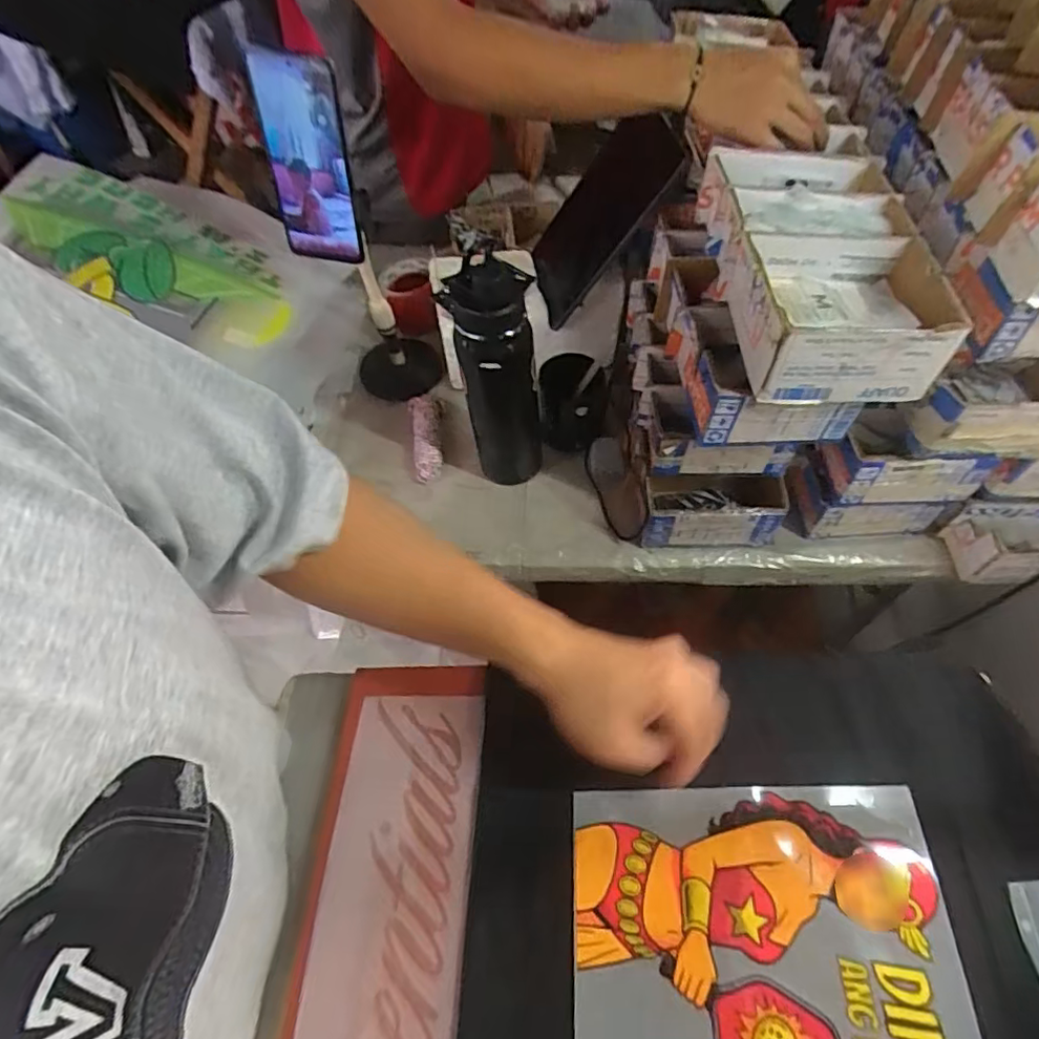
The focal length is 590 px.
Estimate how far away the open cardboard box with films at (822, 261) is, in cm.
54.3
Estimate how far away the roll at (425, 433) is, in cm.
75.0
